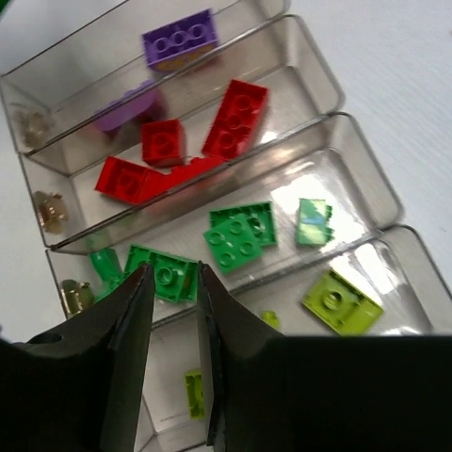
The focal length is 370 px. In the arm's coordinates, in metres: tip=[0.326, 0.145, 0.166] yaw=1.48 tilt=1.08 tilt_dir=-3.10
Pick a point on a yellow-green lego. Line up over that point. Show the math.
Yellow-green lego: at (335, 300)
Where the gripper would land: (229, 285)
Error right in the picture ~ 0.076 m
Error up in the picture ~ -0.011 m
Picture right, in the arm's axes = (cos(yaw), sin(yaw)) = (cos(1.48), sin(1.48)) = (0.091, 0.996)
Picture up, in the arm's axes = (-sin(yaw), cos(yaw)) = (-0.996, 0.091)
Move = error right * picture right + error up * picture up = 0.076 * (0.091, 0.996) + (-0.011) * (-0.996, 0.091) = (0.018, 0.075) m
New position = tip + move = (0.326, 0.145) + (0.018, 0.075) = (0.344, 0.220) m
Distance to move = sqrt(0.018**2 + 0.075**2) = 0.077 m
Already lined up (within 0.02 m)? 0.077 >= 0.02, so no
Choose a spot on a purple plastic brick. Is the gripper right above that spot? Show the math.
Purple plastic brick: at (178, 42)
Where the gripper would land: (229, 285)
Error right in the picture ~ -0.038 m
Error up in the picture ~ 0.206 m
Picture right, in the arm's axes = (cos(yaw), sin(yaw)) = (cos(1.48), sin(1.48)) = (0.091, 0.996)
Picture up, in the arm's axes = (-sin(yaw), cos(yaw)) = (-0.996, 0.091)
Move = error right * picture right + error up * picture up = -0.038 * (0.091, 0.996) + 0.206 * (-0.996, 0.091) = (-0.209, -0.019) m
New position = tip + move = (0.326, 0.145) + (-0.209, -0.019) = (0.117, 0.126) m
Distance to move = sqrt((-0.209)**2 + (-0.019)**2) = 0.210 m
Lined up (within 0.02 m)? 0.210 >= 0.02, so no
